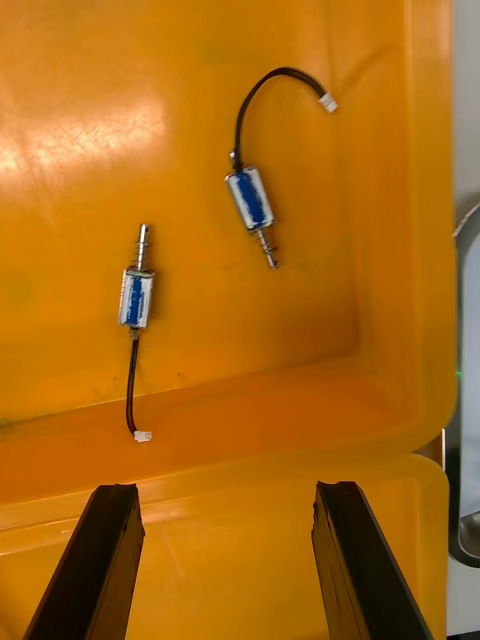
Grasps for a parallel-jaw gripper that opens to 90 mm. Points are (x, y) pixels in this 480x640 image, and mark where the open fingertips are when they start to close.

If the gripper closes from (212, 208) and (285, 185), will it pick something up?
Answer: Yes

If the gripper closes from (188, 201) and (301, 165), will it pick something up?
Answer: Yes

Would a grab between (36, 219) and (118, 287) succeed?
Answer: No

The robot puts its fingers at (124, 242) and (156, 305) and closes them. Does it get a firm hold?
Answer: No

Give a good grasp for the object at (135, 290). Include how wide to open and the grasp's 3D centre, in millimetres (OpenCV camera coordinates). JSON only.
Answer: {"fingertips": [[105, 269], [176, 280]], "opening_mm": 38, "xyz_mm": [-48, -19, 210]}

